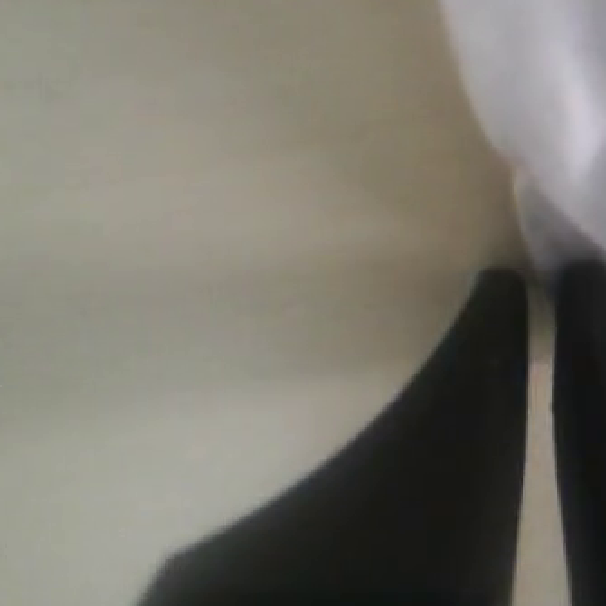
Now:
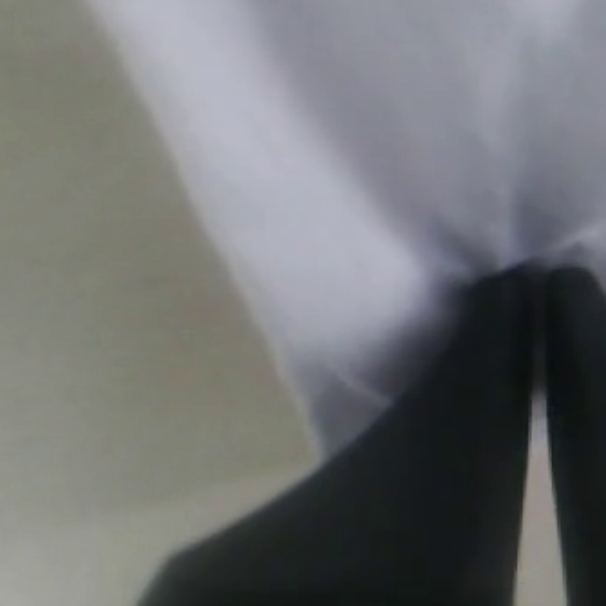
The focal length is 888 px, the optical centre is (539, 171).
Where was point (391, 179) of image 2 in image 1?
out of view
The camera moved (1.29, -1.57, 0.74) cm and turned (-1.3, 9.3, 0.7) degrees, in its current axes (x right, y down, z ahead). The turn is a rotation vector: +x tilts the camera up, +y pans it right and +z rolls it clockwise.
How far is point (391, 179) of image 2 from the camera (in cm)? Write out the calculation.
In image 1: out of view, so can't triangulate
Depth by eye ≈ 10.8 cm
